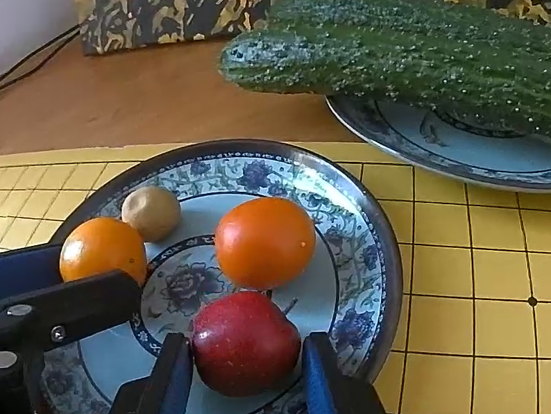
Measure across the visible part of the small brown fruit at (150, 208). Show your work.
True size ≈ 2.4 cm
Endpoints: (132, 191), (173, 230)
Size in the image = √((173 − 132)² + (230 − 191)²) = 57 px
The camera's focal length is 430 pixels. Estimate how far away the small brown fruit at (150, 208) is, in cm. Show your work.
Depth = focal length × true size ÷ size in the image = 430 × 2.4 ÷ 57 = 18.1 cm
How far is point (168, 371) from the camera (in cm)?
10.0
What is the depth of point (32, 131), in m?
0.303
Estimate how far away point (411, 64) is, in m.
0.155
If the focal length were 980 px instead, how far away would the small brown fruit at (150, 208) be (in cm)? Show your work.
Depth = focal length × true size ÷ size in the image = 980 × 2.4 ÷ 57 = 41.3 cm
